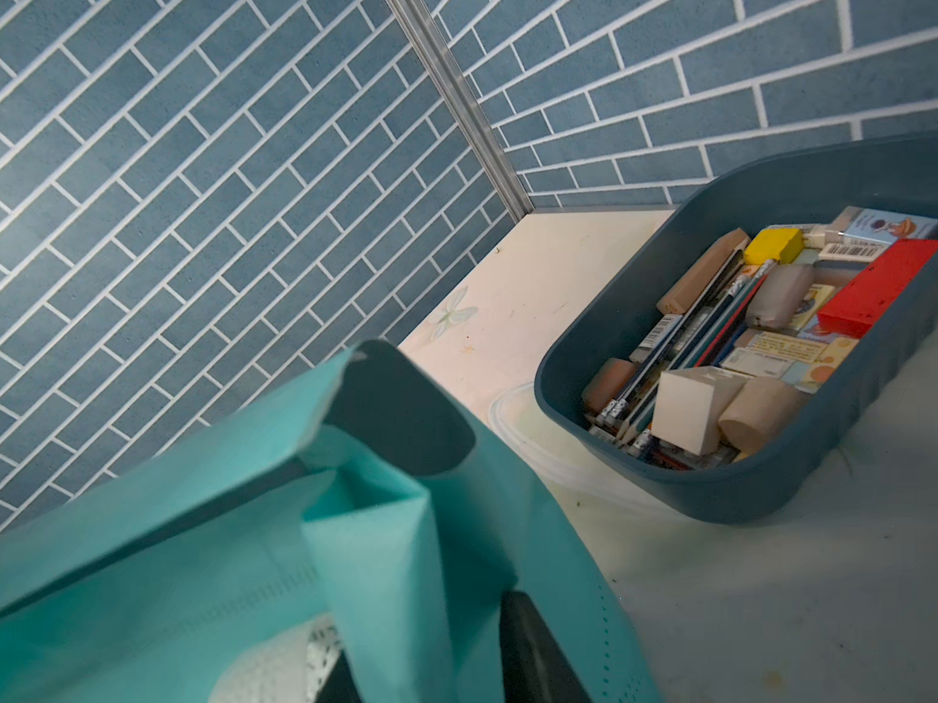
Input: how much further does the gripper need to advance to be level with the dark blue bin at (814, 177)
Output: ~10 inches.
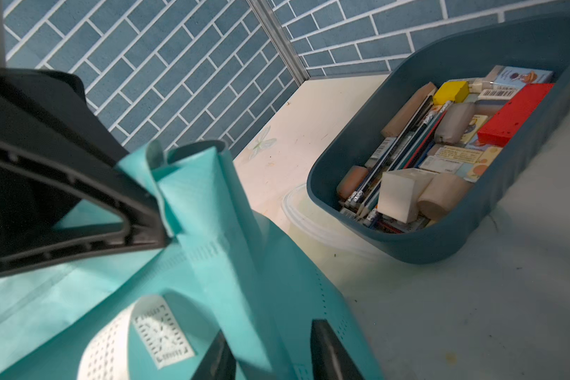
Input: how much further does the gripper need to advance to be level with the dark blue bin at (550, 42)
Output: ~8 inches.
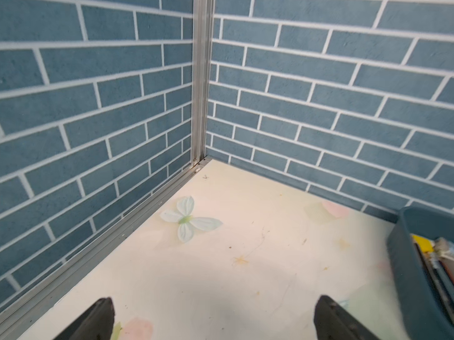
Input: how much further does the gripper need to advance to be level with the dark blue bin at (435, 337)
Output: ~3 inches.
